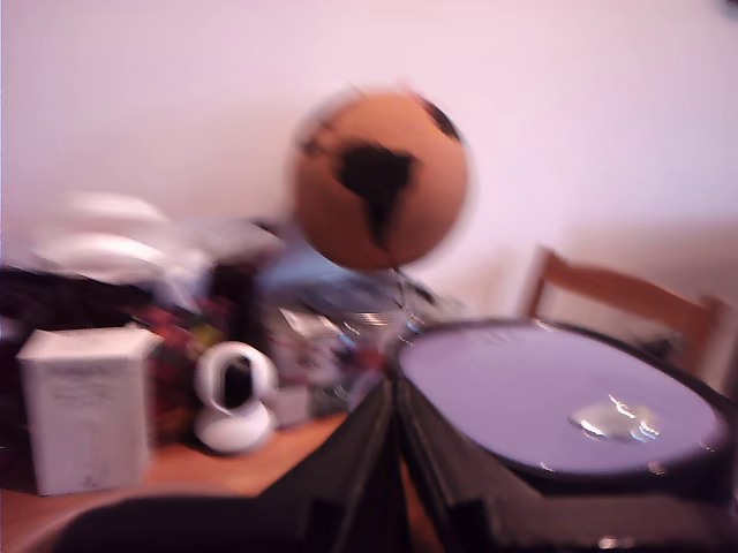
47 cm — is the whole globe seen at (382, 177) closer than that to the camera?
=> nope
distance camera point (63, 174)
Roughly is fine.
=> 63 cm.
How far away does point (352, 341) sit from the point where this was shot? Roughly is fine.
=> About 63 cm from the camera.
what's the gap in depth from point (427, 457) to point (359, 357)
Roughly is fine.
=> It's 54 cm farther away.
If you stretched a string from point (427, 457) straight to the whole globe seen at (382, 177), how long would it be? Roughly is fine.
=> About 53 cm, straight-line.
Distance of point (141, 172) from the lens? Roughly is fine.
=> Looks like 65 cm.
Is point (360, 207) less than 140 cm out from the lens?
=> yep
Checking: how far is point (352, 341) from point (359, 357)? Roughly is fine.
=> Approximately 2 cm.
